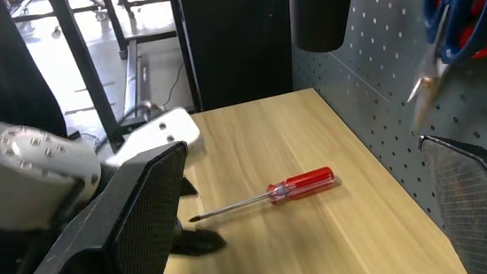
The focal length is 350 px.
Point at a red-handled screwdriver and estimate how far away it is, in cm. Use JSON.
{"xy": [305, 184], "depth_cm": 42.2}
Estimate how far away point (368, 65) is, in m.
0.450
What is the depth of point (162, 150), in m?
0.091
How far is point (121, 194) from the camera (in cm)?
7.1
